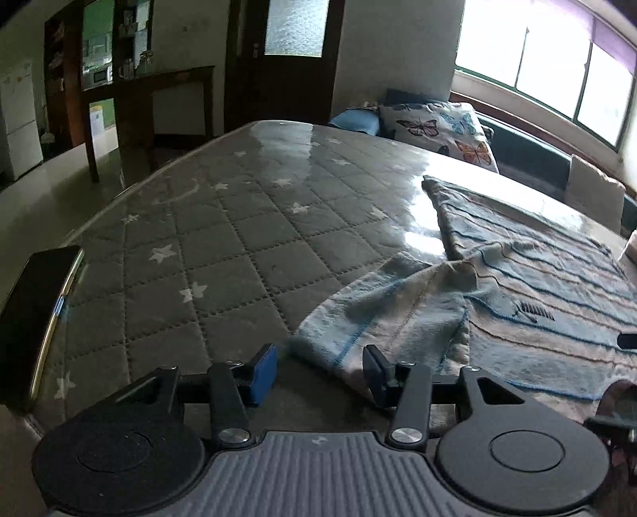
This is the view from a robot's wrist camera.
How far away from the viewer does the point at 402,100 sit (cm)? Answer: about 158.7 centimeters
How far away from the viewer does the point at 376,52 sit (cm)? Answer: about 150.4 centimeters
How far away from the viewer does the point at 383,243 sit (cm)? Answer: about 28.1 centimeters
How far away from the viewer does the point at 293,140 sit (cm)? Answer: about 50.4 centimeters
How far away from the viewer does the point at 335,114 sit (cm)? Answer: about 185.1 centimeters
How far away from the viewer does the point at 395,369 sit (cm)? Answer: about 11.1 centimeters
